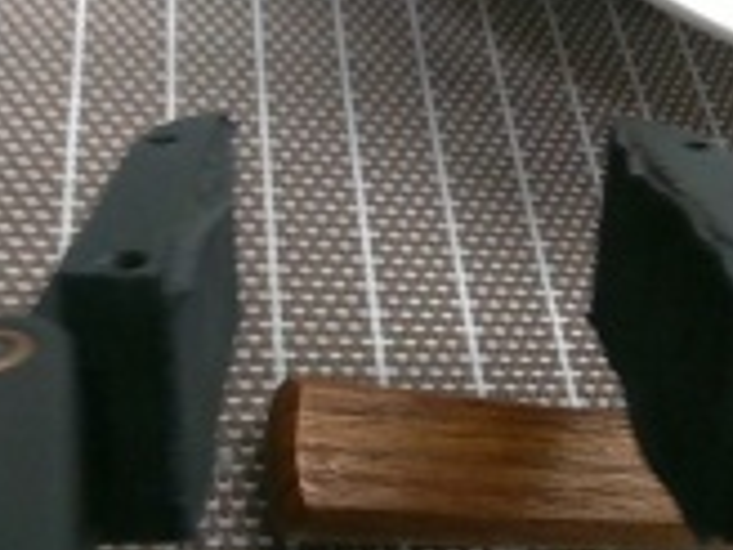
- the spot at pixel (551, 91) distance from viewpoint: 15.3 cm
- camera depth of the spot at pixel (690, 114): 15.9 cm
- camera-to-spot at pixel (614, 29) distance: 16.5 cm
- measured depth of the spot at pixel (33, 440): 6.2 cm
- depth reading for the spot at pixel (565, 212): 14.1 cm
